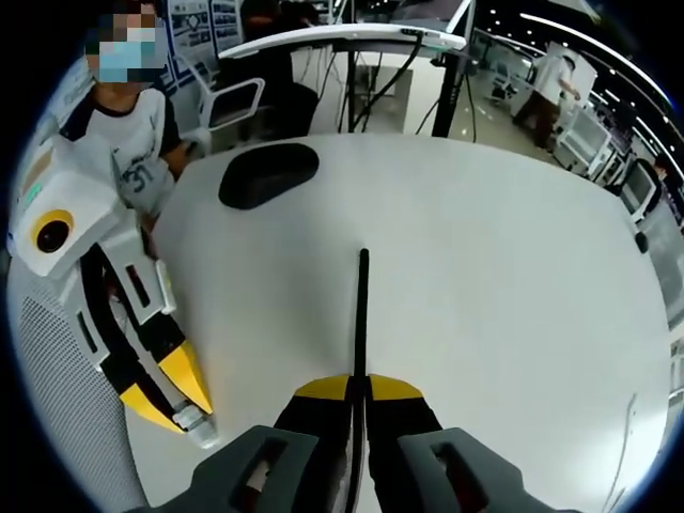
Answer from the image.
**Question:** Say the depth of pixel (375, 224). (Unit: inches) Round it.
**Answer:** 7in

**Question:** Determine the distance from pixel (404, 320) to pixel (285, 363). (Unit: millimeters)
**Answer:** 81mm

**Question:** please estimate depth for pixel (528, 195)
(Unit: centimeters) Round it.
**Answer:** 22cm

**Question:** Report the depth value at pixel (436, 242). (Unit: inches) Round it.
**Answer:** 7in

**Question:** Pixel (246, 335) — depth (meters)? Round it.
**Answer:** 0.13m

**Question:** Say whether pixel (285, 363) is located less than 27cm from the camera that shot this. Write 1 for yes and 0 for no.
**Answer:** 1

